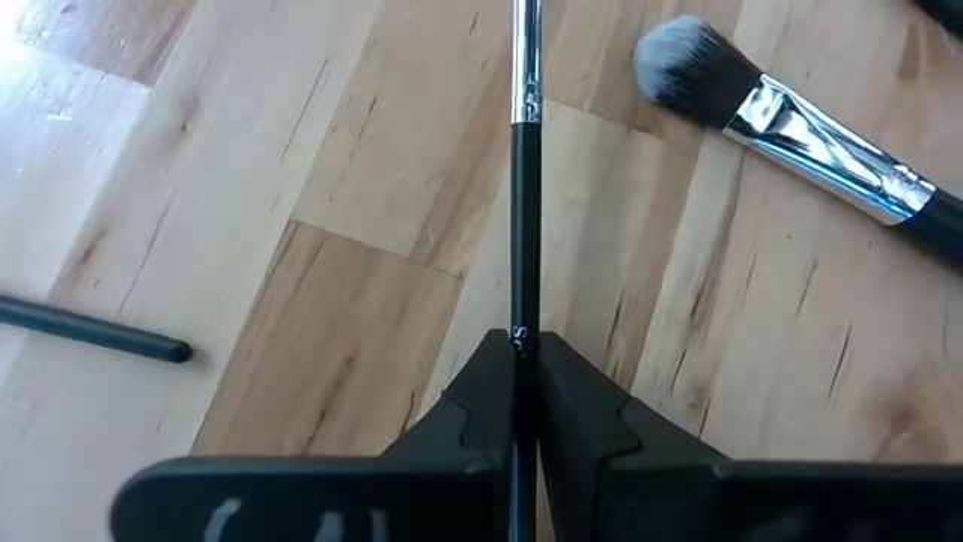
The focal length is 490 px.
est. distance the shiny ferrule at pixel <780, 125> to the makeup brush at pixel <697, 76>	21 mm
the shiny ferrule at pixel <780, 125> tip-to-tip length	45 mm
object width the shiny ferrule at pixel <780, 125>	14 mm
